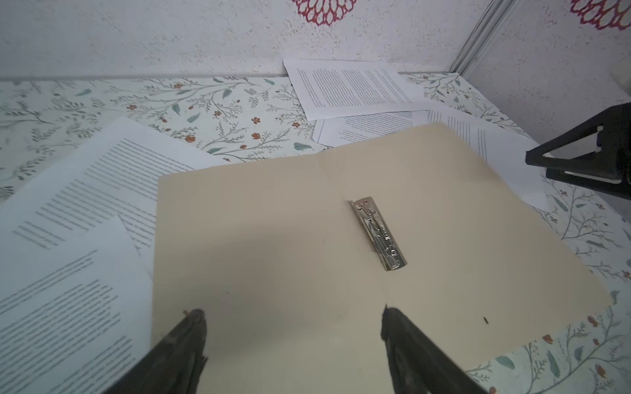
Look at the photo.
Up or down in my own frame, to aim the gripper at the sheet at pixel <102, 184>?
down
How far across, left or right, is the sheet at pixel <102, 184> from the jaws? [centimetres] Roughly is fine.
left by 26
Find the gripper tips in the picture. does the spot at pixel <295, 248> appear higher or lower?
higher
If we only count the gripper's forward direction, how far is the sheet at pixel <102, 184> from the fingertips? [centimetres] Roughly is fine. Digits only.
21
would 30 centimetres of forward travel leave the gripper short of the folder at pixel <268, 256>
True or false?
false
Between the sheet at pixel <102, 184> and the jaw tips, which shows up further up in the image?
the sheet at pixel <102, 184>
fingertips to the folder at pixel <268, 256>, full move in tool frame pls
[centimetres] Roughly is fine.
left by 3, down by 9, forward by 15
